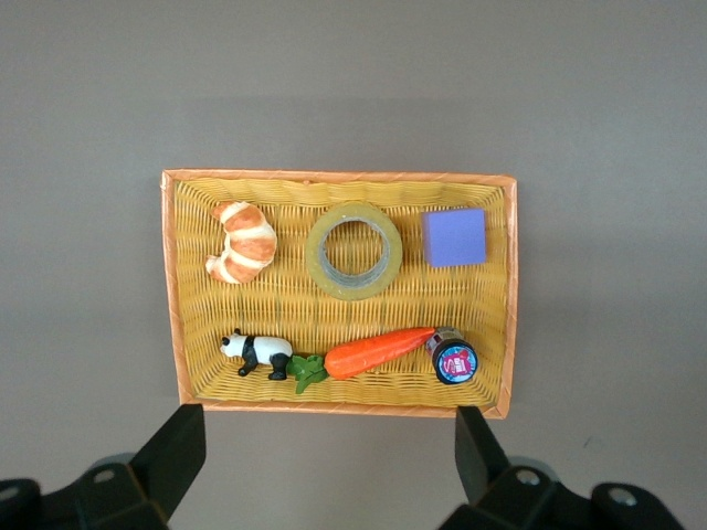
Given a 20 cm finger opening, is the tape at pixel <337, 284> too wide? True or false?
false

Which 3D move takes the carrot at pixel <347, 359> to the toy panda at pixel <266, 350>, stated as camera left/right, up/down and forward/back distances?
10.1 cm to the left, 0.8 cm up, 1.2 cm forward

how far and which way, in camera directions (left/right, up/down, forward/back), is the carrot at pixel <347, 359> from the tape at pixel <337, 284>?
1.1 cm to the right, 9.2 cm down, 2.5 cm forward

